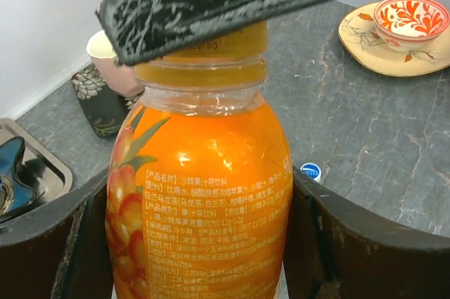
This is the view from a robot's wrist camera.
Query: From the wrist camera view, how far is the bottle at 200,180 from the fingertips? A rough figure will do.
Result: 6 centimeters
